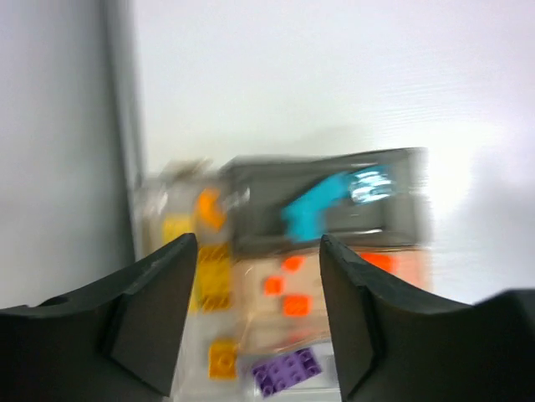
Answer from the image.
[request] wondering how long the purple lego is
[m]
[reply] 0.06
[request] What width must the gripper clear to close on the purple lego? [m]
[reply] 0.03
